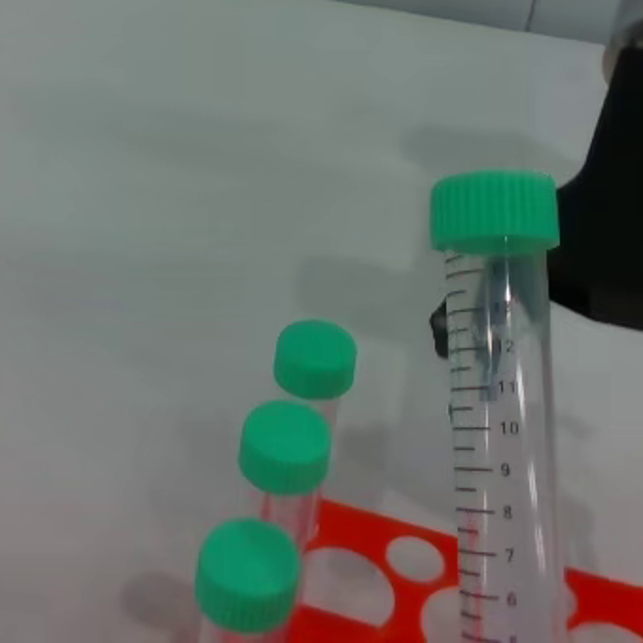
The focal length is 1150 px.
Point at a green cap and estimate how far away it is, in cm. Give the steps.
Pixel: (248, 572)
Opposite edges: (198, 570), (298, 581)
Span in pixels = sqrt((298 - 198)**2 + (581 - 570)**2) = 101 px
Physical span ~ 2.0 cm
Distance = focal length * physical span / span in pixels = 1150 * 2.0 / 101 = 22.8 cm
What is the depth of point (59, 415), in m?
0.43
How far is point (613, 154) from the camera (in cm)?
38.8
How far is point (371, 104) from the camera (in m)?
0.68
